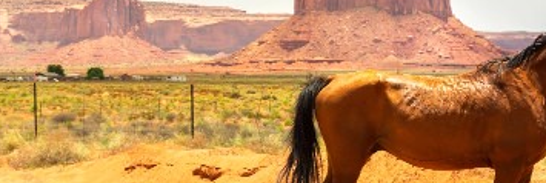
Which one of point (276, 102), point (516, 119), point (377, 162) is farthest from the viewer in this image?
point (276, 102)

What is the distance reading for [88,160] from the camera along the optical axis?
77.7 feet

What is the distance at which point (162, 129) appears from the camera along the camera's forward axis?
36.0 meters

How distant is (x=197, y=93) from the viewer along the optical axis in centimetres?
8021

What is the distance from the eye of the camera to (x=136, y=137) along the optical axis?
30533 mm

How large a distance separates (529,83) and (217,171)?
10891mm

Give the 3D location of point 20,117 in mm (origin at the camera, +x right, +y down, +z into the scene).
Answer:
(-9195, 961, 46383)

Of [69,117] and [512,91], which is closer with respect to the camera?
[512,91]

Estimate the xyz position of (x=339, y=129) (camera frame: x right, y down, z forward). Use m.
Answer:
(0.47, 0.28, 8.92)

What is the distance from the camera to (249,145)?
25.8 metres

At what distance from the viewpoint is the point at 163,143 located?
23.6m

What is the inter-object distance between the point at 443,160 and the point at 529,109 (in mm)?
721

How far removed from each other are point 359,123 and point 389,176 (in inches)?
359

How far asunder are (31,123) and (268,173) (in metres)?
22.8

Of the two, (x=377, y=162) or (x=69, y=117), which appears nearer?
(x=377, y=162)

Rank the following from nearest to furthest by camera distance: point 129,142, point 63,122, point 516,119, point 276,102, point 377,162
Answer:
point 516,119
point 377,162
point 129,142
point 63,122
point 276,102

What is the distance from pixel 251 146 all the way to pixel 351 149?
16470 millimetres

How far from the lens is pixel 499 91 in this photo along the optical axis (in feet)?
29.1

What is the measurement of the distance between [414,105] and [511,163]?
806 millimetres

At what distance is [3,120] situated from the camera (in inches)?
1688

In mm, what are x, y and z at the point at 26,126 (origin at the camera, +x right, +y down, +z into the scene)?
(-7350, 1064, 37985)

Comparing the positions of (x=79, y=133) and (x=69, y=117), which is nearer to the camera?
(x=79, y=133)

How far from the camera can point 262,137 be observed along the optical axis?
28633mm
